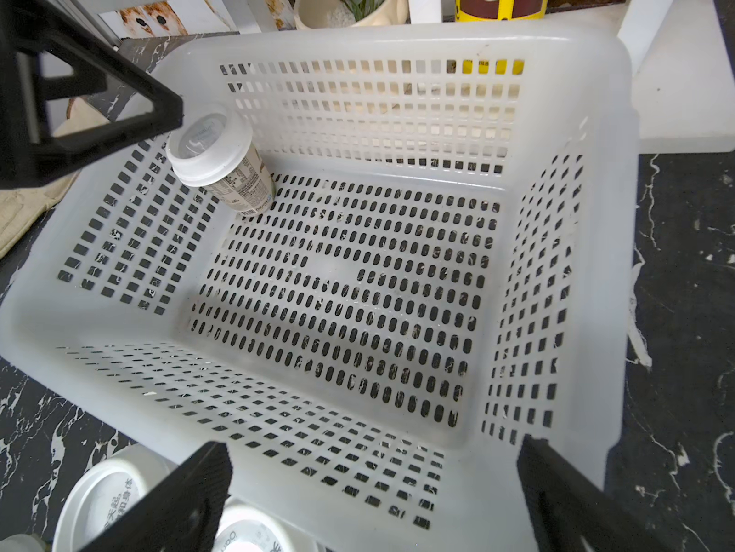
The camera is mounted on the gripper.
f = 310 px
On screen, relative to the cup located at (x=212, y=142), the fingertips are lower.
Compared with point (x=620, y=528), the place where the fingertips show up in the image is higher.
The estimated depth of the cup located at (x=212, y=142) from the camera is 10.4 in.
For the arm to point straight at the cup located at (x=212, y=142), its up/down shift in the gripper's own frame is 2.6 in up.
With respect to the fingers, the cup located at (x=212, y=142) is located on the left.
